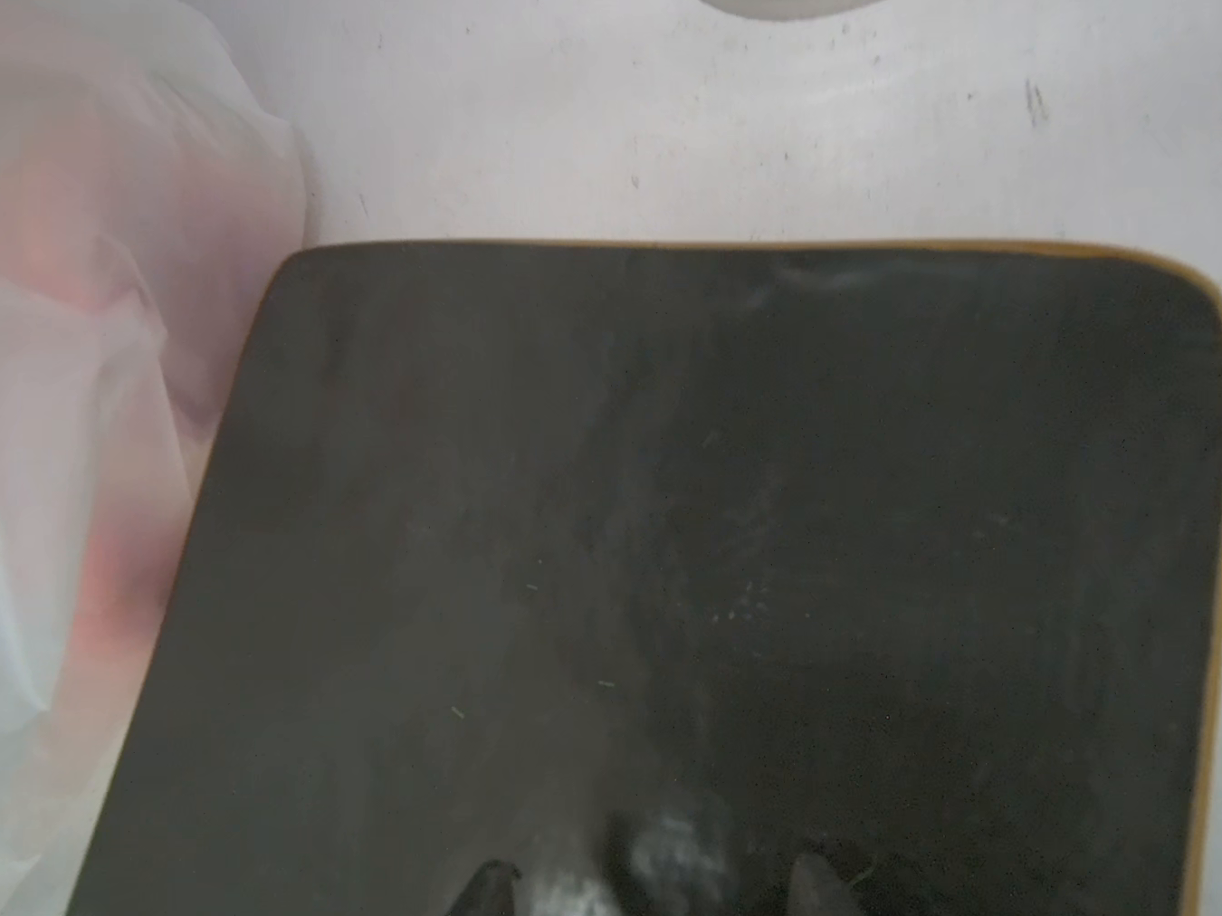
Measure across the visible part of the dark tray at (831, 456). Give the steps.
Actual size ≈ 19.9 cm
Edge pixels: (156, 656), (1221, 656)
Apparent size = 1221 − 156 = 1065 px
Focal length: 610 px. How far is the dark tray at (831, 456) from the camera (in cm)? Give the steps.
Distance = focal length × actual size / apparent size = 610 × 19.9 / 1065 = 11.4 cm
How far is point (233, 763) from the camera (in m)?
0.132
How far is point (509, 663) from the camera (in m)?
0.117
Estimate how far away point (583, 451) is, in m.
0.122
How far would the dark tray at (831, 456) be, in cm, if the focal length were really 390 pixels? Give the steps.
Distance = focal length × actual size / apparent size = 390 × 19.9 / 1065 = 7.3 cm
